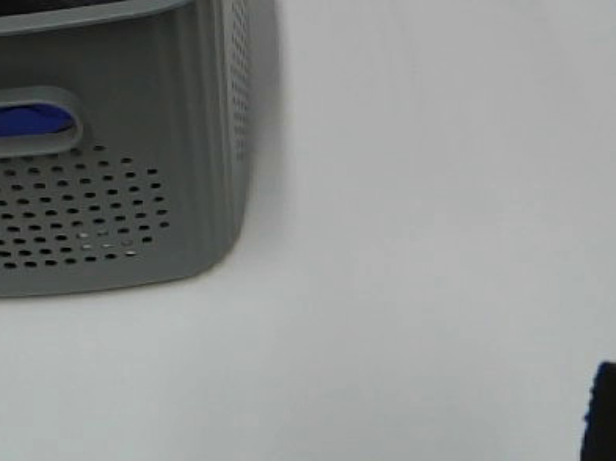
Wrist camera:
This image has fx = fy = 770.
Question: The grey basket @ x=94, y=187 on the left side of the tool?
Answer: yes

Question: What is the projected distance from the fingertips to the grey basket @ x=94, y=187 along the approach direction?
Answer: Estimated 24.3 cm.

